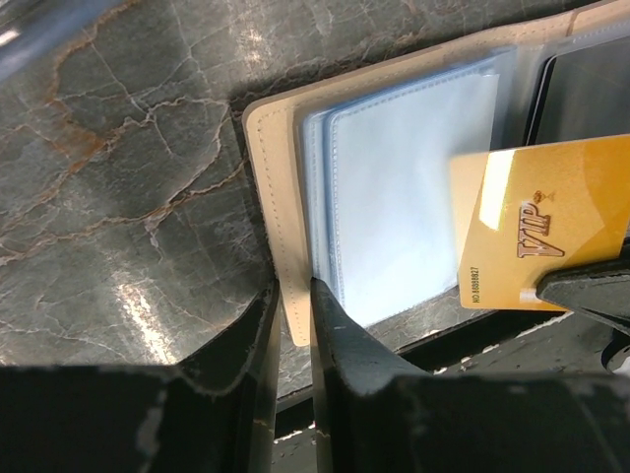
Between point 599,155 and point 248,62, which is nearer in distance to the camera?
point 248,62

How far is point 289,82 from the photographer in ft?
0.361

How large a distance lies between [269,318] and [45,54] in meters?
0.076

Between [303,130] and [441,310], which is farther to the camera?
[441,310]

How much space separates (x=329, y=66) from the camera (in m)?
0.112

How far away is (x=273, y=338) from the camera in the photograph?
4.29 inches

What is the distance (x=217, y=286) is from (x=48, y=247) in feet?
0.165

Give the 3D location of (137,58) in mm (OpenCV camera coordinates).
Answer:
(-39, -39, 93)

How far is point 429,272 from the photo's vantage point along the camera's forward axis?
0.169 metres

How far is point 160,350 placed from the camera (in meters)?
0.147

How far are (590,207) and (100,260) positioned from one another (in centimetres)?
15.2

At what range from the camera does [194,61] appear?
9.8cm

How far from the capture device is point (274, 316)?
112mm

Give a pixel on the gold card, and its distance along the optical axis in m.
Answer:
(556, 222), 0.148 m

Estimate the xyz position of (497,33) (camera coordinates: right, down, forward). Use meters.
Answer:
(0.052, -0.058, 0.124)

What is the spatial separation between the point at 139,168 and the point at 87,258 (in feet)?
0.102

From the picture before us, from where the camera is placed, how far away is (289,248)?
5.47 inches

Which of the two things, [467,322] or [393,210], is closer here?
[393,210]
